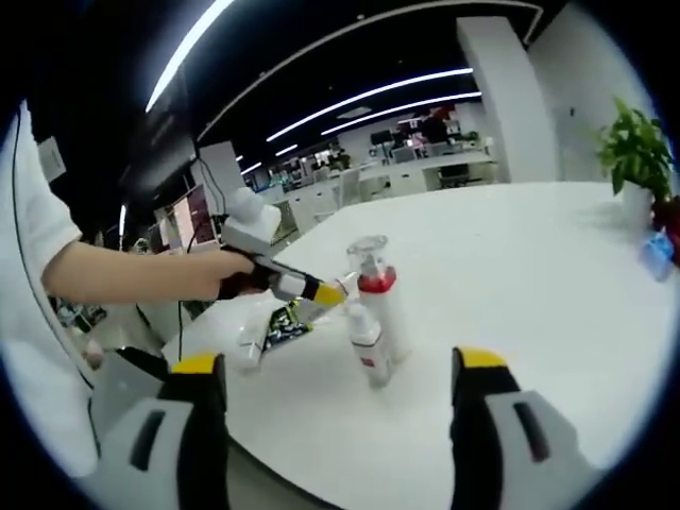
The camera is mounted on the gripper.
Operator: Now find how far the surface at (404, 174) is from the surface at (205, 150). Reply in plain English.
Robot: roughly 4277 mm
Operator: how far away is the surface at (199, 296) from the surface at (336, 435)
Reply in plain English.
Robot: roughly 226 mm
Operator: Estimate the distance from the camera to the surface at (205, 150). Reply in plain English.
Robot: 3920 mm.
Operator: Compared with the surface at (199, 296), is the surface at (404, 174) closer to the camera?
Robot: No.
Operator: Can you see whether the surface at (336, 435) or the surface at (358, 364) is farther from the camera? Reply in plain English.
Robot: The surface at (358, 364) is the farther one.
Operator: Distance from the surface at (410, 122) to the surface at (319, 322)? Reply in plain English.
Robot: Best guess: 5122 mm.
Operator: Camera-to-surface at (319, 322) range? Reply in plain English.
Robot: 401 mm or so.
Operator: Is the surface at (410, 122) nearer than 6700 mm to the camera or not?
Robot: Yes.
